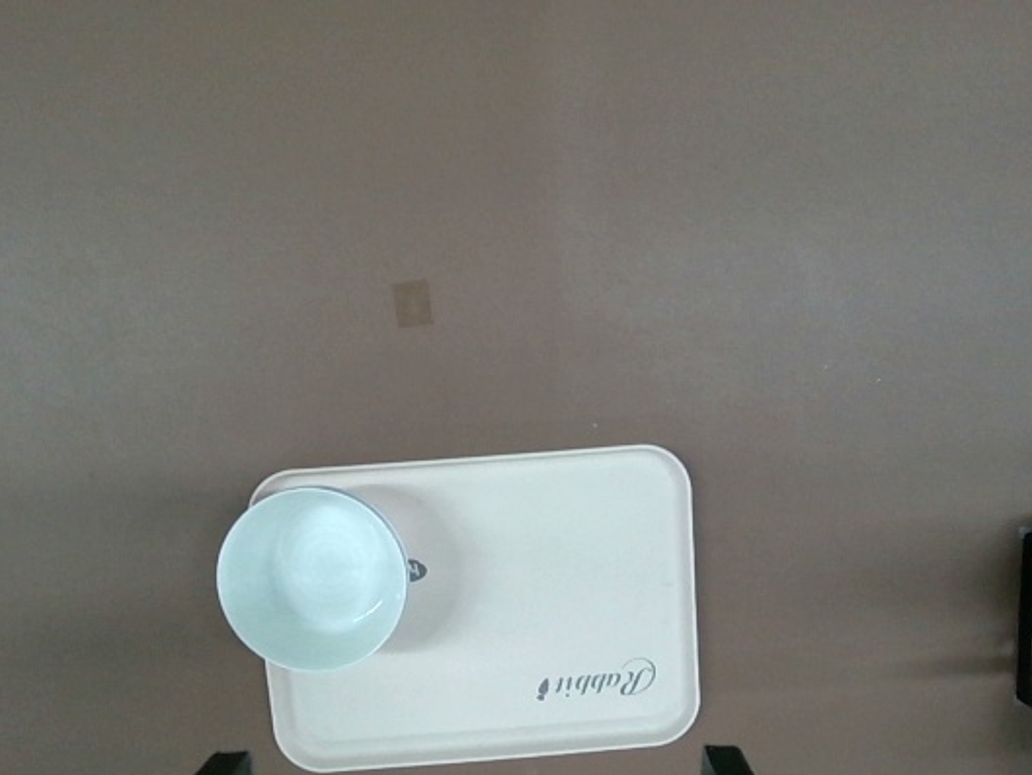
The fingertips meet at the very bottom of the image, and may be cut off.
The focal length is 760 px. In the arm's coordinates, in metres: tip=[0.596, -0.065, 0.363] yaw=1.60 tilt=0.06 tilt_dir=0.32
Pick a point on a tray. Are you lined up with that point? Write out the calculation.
Tray: at (547, 635)
Spot straight below the gripper: (505, 489)
Error right in the image ≈ 0.028 m
Error up in the image ≈ -0.107 m
Image right, in the arm's axes = (cos(yaw), sin(yaw)) = (cos(1.60), sin(1.60)) = (-0.029, 1.000)
Image up, in the arm's axes = (-sin(yaw), cos(yaw)) = (-1.000, -0.029)
Move = error right * image right + error up * image up = 0.028 * (-0.029, 1.000) + (-0.107) * (-1.000, -0.029) = (0.106, 0.031) m
New position = tip + move = (0.596, -0.065) + (0.106, 0.031) = (0.702, -0.034) m
Length of the move = sqrt(0.106^2 + 0.031^2) = 0.110 m
Lined up (within 0.02 m)? 0.110 >= 0.02, so no
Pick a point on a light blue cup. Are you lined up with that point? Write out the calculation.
Light blue cup: at (313, 574)
Spot straight below the gripper: (505, 489)
Error right in the image ≈ -0.133 m
Error up in the image ≈ -0.052 m
Image right, in the arm's axes = (cos(yaw), sin(yaw)) = (cos(1.60), sin(1.60)) = (-0.029, 1.000)
Image up, in the arm's axes = (-sin(yaw), cos(yaw)) = (-1.000, -0.029)
Move = error right * image right + error up * image up = -0.133 * (-0.029, 1.000) + (-0.052) * (-1.000, -0.029) = (0.056, -0.131) m
New position = tip + move = (0.596, -0.065) + (0.056, -0.131) = (0.652, -0.196) m
Length of the move = sqrt(0.056^2 + (-0.131)^2) = 0.142 m
Lined up (within 0.02 m)? 0.142 >= 0.02, so no
